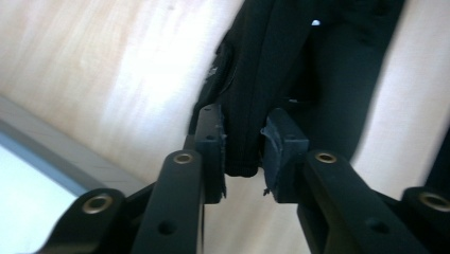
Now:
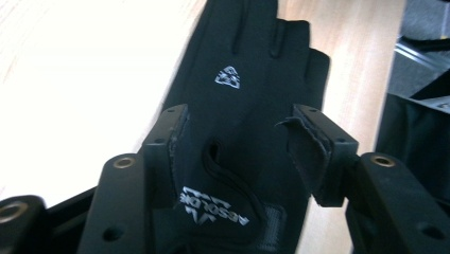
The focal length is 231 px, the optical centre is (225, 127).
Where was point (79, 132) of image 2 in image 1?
[182, 63]
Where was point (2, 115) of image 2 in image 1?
[130, 50]
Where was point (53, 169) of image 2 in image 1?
[166, 90]
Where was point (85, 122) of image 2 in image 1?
[187, 54]
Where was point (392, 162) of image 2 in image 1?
on the gripper
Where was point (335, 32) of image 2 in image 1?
out of view
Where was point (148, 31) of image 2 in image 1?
out of view
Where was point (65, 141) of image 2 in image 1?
[173, 69]
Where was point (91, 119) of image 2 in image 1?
[191, 52]
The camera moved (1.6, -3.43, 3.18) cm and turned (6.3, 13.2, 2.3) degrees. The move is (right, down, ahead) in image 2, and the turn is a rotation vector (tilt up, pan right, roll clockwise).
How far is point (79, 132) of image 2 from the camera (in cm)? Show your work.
In image 1: (182, 63)
Lens distortion: small
With the camera's turn undone = (182, 63) rotated by (-6.3, -13.2, -2.3) degrees = (123, 89)
Shift in x = 123 - 79 = 44 px
Pixels from centre = 123 - 225 = -102 px
Depth = (focal length · move right - pixels from centre · move ahead) / shift = (231 · 1.6 - (-102) · 3.18) / 44 = (369.6 - (-324.36)) / 44 = 693.96 / 44 = 15.8 cm
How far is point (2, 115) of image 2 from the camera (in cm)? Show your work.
In image 1: (130, 50)
Lens distortion: small
With the camera's turn undone = (130, 50) rotated by (-6.3, -13.2, -2.3) degrees = (61, 74)
Shift in x = 61 - 2 = 59 px
Pixels from centre = 61 - 225 = -164 px
Depth = (focal length · move right - pixels from centre · move ahead) / shift = (231 · 1.6 - (-164) · 3.18) / 59 = (369.6 - (-521.52)) / 59 = 891.12 / 59 = 15.1 cm
